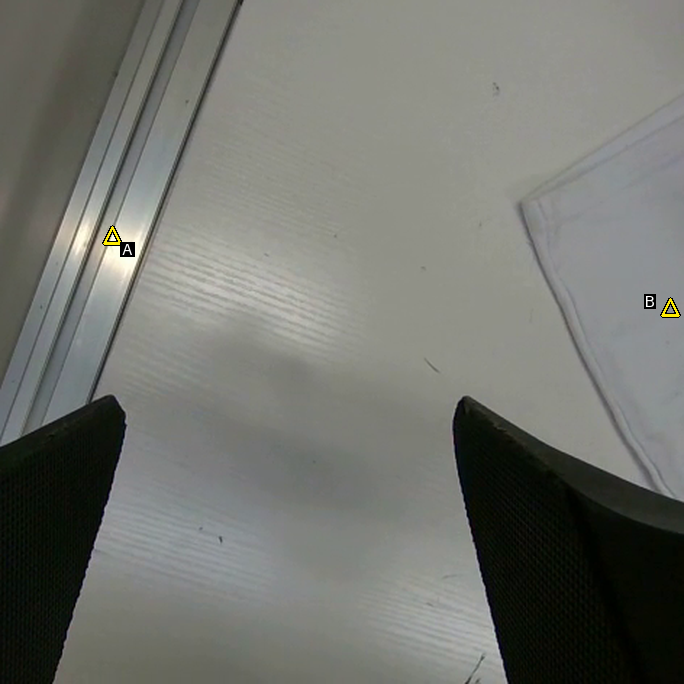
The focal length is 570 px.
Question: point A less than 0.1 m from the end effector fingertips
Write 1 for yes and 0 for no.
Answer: 0

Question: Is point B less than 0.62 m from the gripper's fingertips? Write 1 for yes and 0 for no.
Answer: 1

